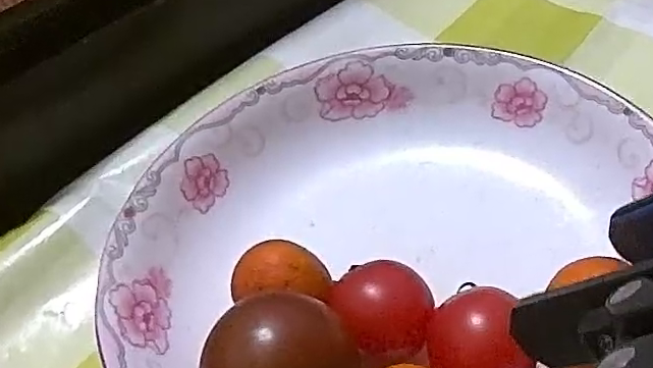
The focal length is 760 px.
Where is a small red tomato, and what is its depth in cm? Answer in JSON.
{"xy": [386, 307], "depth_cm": 20.1}
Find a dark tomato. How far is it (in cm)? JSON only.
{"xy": [273, 348], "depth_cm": 17.8}
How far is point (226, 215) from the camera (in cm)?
25.2
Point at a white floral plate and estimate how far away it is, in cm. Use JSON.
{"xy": [466, 164], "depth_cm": 26.3}
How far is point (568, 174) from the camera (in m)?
0.251
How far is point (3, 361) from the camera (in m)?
0.227
